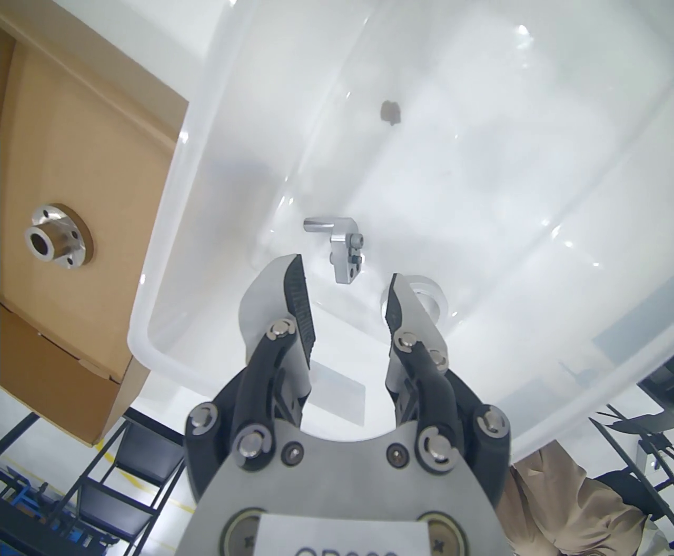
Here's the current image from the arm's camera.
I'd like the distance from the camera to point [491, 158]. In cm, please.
About 15.1 centimeters from the camera.
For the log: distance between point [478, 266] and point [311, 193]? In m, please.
They're about 0.130 meters apart.
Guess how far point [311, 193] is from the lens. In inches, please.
I'd estimate 6.8 inches.
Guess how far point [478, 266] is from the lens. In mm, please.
It's 181 millimeters away.
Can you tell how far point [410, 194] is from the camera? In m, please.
About 0.166 meters from the camera.
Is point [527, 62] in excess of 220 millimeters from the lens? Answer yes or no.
no
